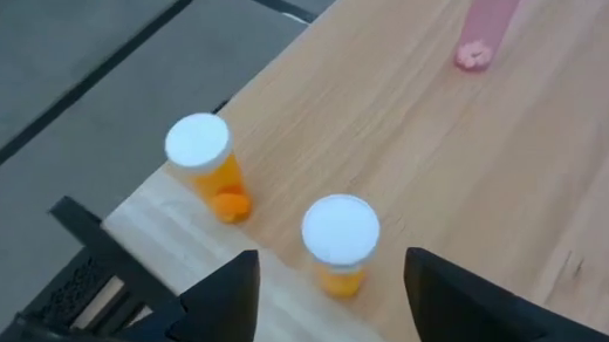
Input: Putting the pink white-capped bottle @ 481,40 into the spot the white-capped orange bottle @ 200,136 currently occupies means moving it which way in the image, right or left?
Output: Left.
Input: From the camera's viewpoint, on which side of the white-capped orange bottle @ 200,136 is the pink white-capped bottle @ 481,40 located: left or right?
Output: Right.
